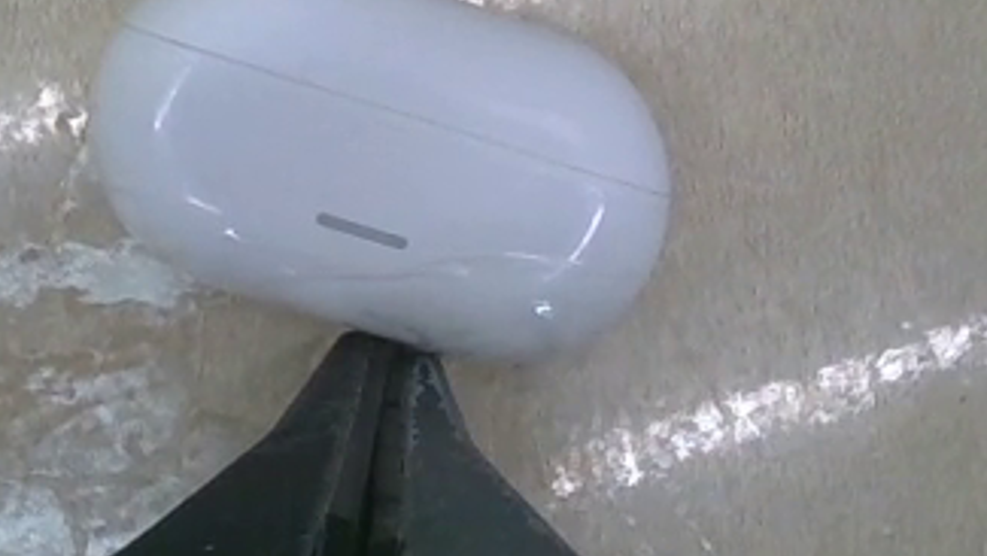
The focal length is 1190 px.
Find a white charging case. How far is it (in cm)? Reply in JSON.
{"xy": [356, 147], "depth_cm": 12.8}
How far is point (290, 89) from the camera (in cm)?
12.8
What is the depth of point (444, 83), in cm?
13.0
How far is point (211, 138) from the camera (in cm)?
12.7
